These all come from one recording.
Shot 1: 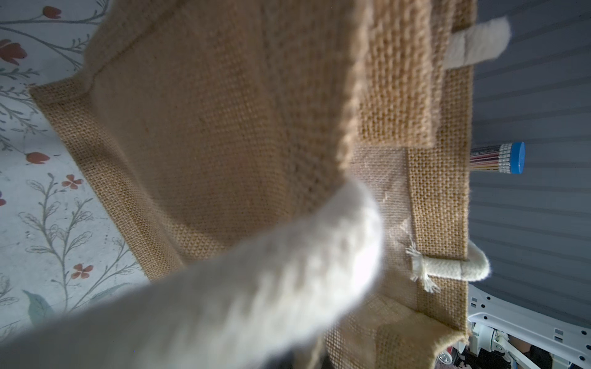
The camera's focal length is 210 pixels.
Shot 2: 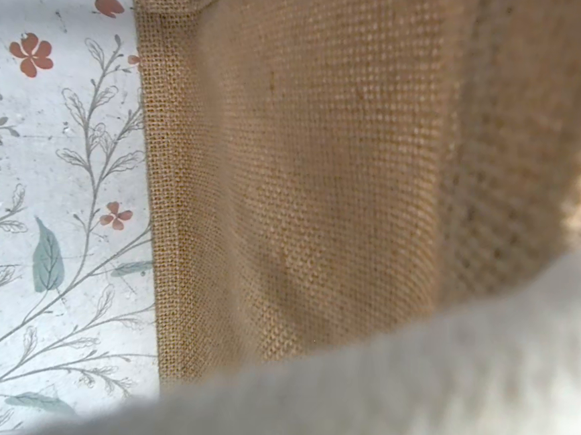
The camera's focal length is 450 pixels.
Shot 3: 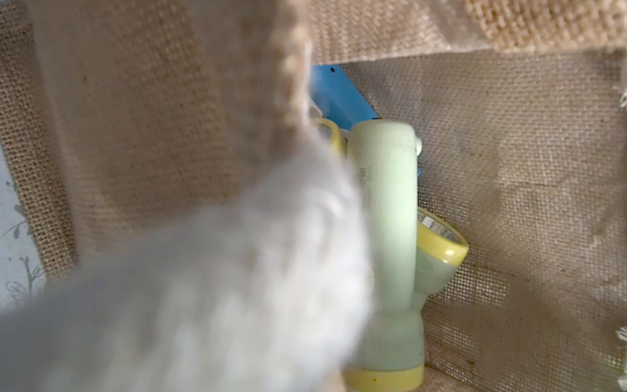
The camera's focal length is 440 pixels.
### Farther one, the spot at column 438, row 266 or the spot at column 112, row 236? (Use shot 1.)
the spot at column 112, row 236

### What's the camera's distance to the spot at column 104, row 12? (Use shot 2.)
approximately 22.2 centimetres

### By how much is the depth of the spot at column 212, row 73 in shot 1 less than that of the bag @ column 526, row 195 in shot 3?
13.8 centimetres

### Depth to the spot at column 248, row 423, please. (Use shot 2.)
approximately 6.4 centimetres

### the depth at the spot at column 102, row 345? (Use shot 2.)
approximately 26.4 centimetres

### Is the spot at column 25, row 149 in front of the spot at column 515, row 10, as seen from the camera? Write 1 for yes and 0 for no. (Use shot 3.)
0

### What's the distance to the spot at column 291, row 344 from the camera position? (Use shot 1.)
approximately 5.2 centimetres

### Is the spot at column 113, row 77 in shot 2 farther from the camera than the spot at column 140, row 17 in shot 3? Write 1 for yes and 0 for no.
1

